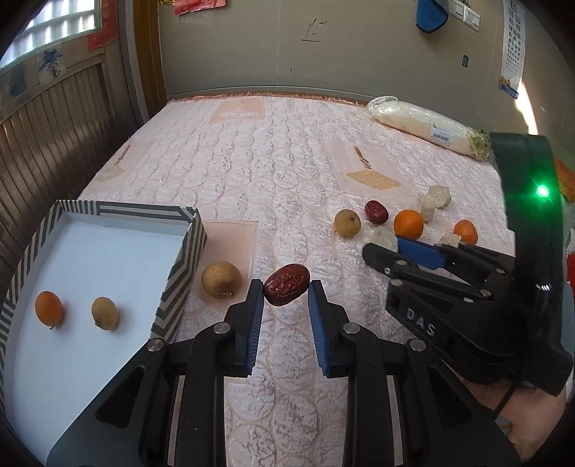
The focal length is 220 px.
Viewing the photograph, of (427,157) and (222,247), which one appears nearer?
(222,247)

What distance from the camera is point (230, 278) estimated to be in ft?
0.474

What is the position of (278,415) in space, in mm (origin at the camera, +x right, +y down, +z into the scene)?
(-4, 113, 104)

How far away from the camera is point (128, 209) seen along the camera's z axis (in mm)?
166

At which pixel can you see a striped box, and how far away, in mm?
(187,248), 144 mm

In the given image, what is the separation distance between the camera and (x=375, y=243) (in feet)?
0.575

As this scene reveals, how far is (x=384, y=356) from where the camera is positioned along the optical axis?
66 mm

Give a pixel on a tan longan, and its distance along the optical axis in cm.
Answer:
(104, 312), 11.4 cm

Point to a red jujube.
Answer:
[287,289]

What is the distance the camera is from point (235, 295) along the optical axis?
156 millimetres

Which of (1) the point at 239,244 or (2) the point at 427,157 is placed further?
(2) the point at 427,157

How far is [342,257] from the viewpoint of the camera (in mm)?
183

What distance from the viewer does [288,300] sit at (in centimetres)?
11.7

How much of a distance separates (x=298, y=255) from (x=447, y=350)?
5.25 inches

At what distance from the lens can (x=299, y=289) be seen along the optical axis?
0.119m

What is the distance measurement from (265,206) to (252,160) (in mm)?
90

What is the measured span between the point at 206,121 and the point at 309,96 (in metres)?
0.279

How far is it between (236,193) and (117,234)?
0.446 ft

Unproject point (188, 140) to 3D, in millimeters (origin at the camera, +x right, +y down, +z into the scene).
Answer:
(-153, -151, 309)
